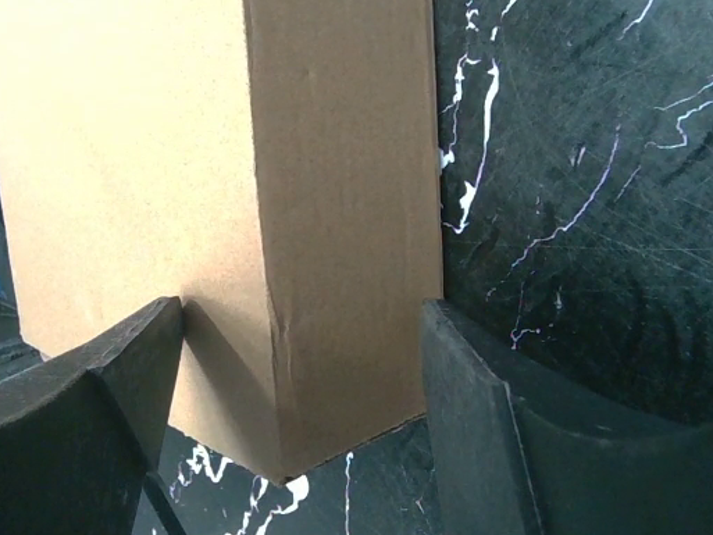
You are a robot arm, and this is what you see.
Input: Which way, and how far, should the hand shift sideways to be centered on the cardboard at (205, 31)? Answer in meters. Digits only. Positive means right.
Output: -0.018
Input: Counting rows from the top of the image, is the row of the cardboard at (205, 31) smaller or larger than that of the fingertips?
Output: smaller
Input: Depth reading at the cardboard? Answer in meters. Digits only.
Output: 0.125
